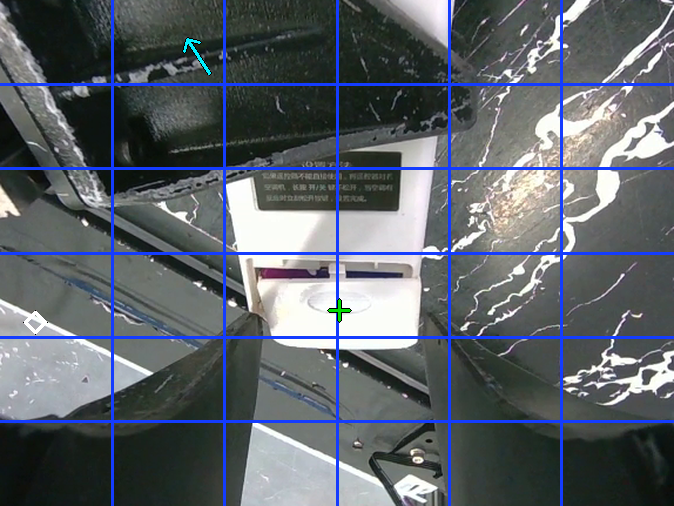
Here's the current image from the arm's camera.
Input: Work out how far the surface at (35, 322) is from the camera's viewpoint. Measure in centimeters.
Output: Around 38.5 cm
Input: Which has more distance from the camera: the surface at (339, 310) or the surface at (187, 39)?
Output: The surface at (339, 310)
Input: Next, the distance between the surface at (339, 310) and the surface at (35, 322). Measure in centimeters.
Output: Around 35.2 cm
